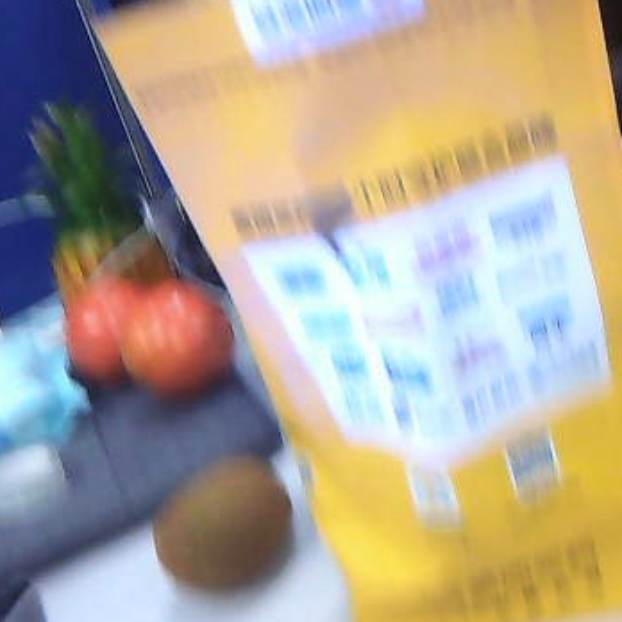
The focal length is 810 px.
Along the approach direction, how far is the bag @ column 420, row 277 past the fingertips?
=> 16.4 centimeters
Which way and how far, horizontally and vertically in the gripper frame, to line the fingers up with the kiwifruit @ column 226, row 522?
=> 9.8 centimeters to the left / 23.8 centimeters down
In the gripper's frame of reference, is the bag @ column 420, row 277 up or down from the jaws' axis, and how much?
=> 5.9 centimeters down
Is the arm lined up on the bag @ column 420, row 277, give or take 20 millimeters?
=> no
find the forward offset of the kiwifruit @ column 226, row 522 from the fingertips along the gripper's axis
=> 21.8 centimeters
